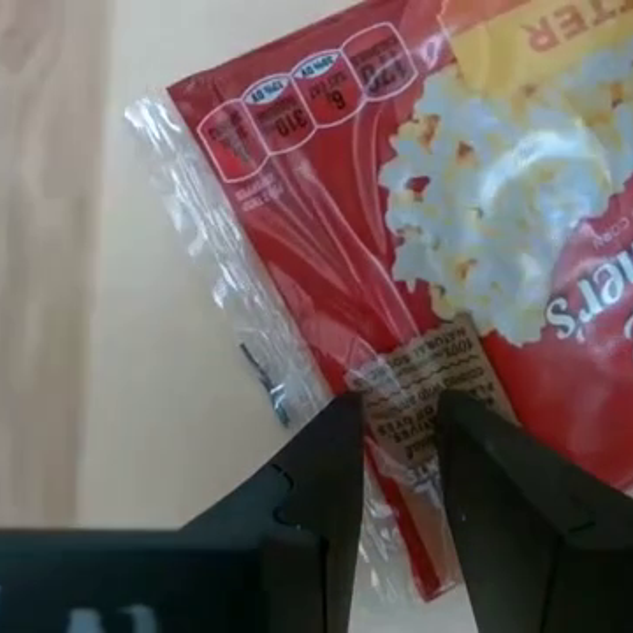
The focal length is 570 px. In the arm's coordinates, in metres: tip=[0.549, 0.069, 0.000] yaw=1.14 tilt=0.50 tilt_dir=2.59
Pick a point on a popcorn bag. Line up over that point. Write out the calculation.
Popcorn bag: at (540, 203)
Spot straight below the gripper: (403, 415)
Offset right in the picture ~ 0.025 m
Offset up in the picture ~ 0.040 m
Picture right, in the arm's axes = (cos(yaw), sin(yaw)) = (cos(1.14), sin(1.14)) = (0.418, 0.909)
Picture up, in the arm's axes = (-sin(yaw), cos(yaw)) = (-0.909, 0.418)
Move = offset right * picture right + offset up * picture up = 0.025 * (0.418, 0.909) + 0.040 * (-0.909, 0.418) = (-0.026, 0.039) m
Target = tip + move = (0.549, 0.069) + (-0.026, 0.039) = (0.523, 0.108) m
Length of the move = sqrt((-0.026)**2 + 0.039**2) = 0.047 m
Lined up already (within 0.02 m)? 0.047 >= 0.02, so no
